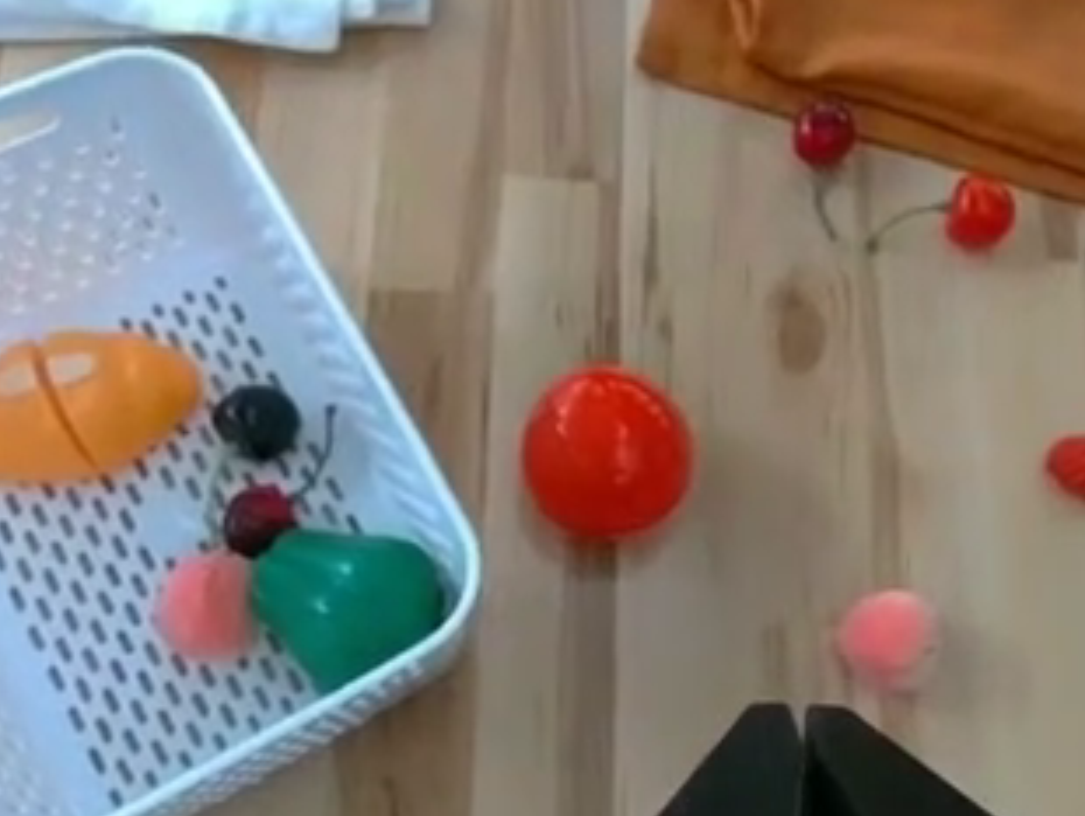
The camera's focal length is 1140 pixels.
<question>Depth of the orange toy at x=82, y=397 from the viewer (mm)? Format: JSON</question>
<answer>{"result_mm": 338}</answer>
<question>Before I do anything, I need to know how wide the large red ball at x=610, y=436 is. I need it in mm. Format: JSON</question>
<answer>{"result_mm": 52}</answer>
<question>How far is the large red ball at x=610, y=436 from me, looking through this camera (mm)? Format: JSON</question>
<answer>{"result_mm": 351}</answer>
